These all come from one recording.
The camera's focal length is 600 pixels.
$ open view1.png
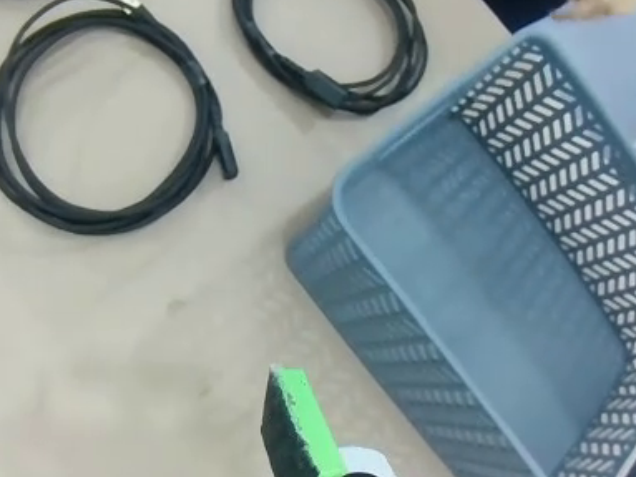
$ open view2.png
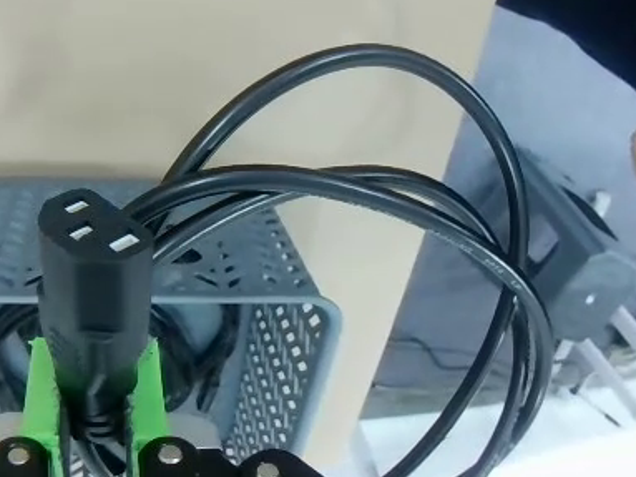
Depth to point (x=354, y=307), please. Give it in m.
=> 0.482 metres.
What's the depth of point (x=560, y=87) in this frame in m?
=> 1.476 metres.
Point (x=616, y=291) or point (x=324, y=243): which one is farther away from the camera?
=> Point (x=616, y=291).
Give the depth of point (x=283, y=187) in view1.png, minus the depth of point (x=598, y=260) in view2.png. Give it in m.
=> -0.871 metres.
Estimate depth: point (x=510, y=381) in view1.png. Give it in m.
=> 0.452 metres.
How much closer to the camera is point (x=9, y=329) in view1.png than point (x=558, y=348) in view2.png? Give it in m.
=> 1.778 metres.
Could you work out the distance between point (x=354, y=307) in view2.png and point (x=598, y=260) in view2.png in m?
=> 1.028 metres.
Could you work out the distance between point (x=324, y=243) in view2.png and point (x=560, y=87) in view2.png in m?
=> 1.282 metres.
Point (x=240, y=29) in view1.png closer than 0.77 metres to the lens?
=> Yes.
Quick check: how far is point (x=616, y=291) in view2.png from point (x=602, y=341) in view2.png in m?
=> 0.928 metres.
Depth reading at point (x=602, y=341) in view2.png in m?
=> 2.208 metres.
